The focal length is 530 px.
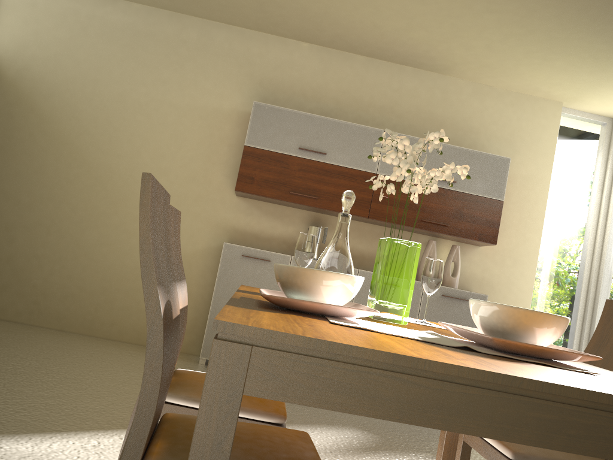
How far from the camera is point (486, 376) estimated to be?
82cm

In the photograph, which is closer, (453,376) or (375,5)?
(453,376)

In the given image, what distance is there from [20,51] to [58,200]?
137 centimetres

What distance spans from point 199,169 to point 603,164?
393cm

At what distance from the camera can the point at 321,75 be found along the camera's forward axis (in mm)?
4938

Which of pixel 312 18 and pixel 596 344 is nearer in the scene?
pixel 596 344

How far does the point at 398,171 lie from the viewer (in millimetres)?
1629

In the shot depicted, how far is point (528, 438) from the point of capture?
828mm

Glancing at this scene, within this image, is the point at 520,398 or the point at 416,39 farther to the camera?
the point at 416,39

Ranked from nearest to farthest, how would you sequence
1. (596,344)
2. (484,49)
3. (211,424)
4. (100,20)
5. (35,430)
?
(211,424) → (596,344) → (35,430) → (484,49) → (100,20)

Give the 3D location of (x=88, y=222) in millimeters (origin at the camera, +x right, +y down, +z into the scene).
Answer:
(-1912, -66, 4653)

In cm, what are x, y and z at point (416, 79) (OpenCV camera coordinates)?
(104, -142, 502)

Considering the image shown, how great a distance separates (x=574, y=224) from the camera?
17.0 ft

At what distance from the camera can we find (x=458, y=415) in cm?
82

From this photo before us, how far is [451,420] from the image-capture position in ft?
2.68

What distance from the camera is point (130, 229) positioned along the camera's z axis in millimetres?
4684

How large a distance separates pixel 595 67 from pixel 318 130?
2319mm

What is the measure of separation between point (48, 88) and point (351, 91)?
271cm

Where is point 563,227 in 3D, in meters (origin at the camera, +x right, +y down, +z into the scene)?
(2.51, -0.02, 5.18)

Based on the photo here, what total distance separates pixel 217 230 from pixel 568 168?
3462 mm

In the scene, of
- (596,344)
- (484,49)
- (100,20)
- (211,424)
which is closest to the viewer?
(211,424)

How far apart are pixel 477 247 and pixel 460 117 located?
124cm

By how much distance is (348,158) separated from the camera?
15.0 ft
